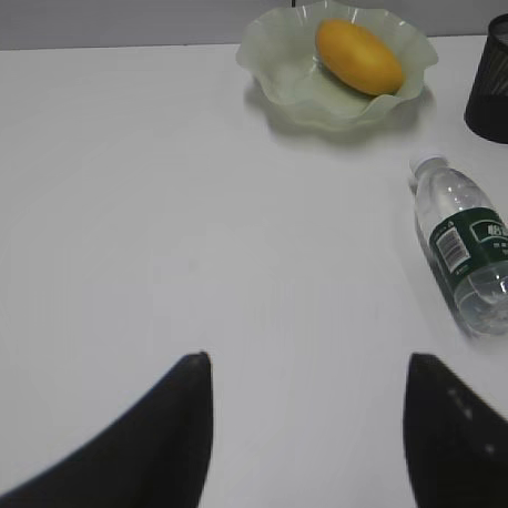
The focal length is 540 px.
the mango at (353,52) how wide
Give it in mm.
62 mm
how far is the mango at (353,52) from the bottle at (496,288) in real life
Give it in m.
0.318 m
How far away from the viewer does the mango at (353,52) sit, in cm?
58.2 cm
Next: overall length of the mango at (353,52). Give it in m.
0.116 m
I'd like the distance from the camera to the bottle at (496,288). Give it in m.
0.383 m
